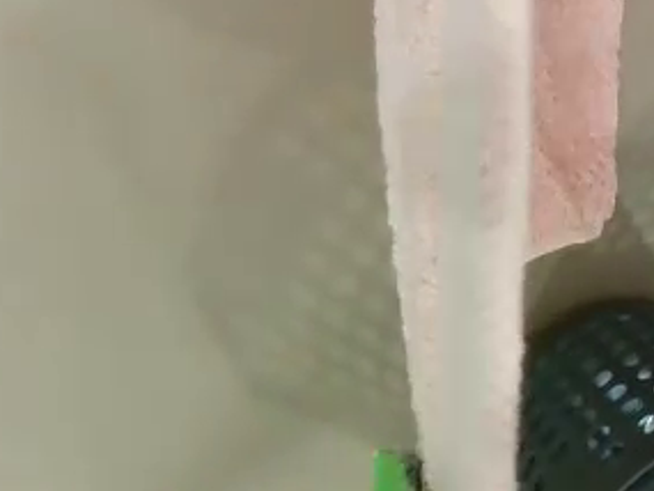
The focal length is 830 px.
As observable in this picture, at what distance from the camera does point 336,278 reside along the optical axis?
1.665ft

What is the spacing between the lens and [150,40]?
45.3 centimetres

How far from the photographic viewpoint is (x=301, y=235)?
19.57 inches

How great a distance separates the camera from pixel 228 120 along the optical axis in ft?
1.547

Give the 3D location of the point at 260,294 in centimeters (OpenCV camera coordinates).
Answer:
(-4.1, 3.0, 50.6)

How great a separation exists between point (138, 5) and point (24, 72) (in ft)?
0.250

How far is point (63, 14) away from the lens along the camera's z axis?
44.2cm

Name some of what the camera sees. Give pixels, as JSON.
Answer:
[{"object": "towel", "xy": [464, 189]}]

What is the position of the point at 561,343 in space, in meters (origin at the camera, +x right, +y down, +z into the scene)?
(0.147, 0.061, 0.505)

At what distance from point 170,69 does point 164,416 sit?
219 mm

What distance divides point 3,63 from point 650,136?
39.8 centimetres

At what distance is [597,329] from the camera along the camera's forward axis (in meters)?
0.492

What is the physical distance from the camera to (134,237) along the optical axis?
48.5 cm

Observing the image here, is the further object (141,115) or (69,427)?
(69,427)

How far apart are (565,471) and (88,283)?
297 mm

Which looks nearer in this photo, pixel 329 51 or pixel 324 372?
pixel 329 51

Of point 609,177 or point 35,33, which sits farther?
point 609,177

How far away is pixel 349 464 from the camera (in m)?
0.549
